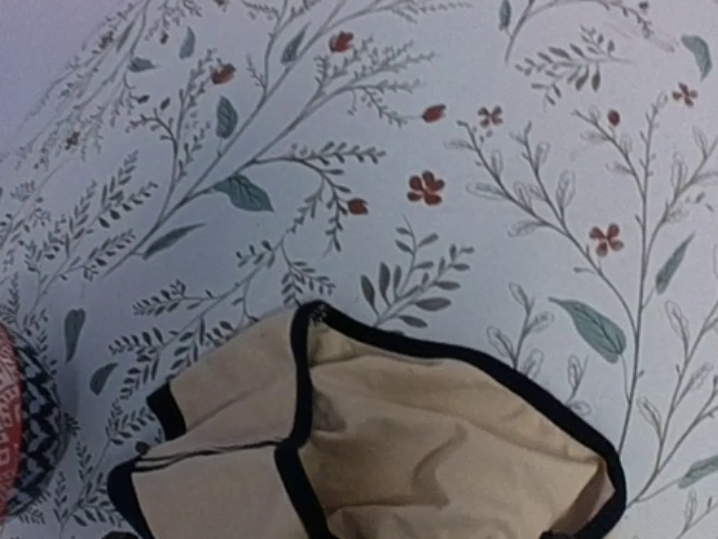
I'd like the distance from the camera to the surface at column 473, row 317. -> Approximately 0.201 metres.
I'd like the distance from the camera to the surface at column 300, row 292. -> Approximately 0.229 metres.
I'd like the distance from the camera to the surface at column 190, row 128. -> Approximately 0.285 metres.
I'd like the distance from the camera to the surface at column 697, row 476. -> Approximately 0.155 metres.
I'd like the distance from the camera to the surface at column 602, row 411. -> Approximately 0.174 metres.
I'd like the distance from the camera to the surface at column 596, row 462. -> Approximately 0.167 metres.
